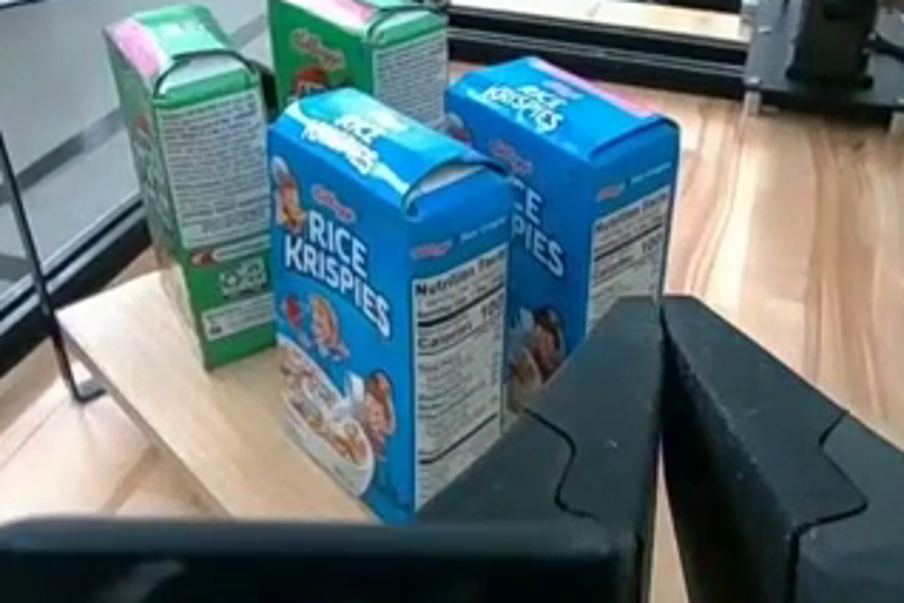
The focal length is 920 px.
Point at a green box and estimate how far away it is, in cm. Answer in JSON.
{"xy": [189, 83], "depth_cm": 30.5}
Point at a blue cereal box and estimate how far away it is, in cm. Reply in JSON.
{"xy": [390, 200], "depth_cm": 24.9}
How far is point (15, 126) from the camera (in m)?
2.18
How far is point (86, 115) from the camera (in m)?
2.25
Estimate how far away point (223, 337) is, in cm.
35.4
